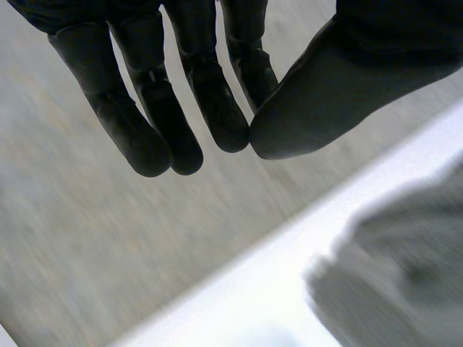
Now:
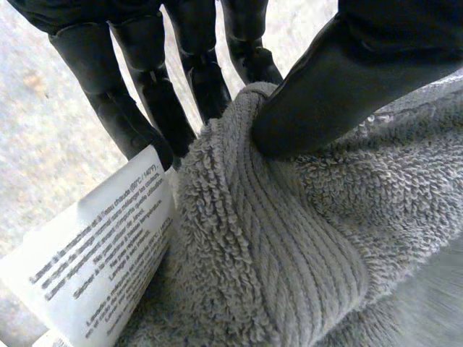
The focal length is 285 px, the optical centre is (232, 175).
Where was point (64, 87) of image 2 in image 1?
hidden
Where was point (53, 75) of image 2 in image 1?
hidden
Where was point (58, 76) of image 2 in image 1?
hidden
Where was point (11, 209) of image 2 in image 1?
[60, 238]
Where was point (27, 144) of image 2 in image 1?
[79, 175]
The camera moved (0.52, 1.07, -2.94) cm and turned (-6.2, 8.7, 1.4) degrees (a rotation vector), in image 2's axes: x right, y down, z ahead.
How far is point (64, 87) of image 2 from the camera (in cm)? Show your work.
Match in image 1: hidden, so can't triangulate
Depth ≈ 53.4 cm
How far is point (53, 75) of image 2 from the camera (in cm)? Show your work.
Match in image 1: hidden, so can't triangulate
Depth ≈ 52.5 cm
